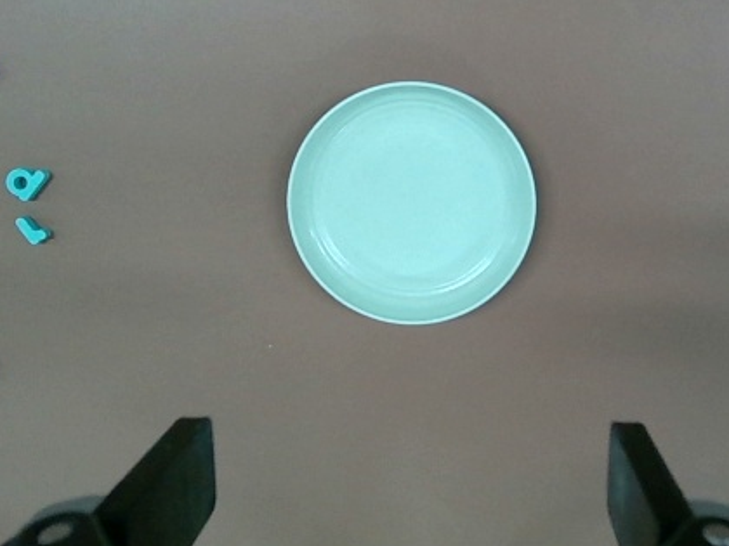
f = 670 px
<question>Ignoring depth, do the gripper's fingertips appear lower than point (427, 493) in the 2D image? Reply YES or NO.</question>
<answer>NO</answer>
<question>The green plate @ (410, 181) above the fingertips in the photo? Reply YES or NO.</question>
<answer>YES</answer>
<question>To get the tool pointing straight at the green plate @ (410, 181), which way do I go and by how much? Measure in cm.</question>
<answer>left 2.8 centimetres and up 2.4 centimetres</answer>
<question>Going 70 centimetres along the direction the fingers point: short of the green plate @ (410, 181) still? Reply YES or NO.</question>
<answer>NO</answer>
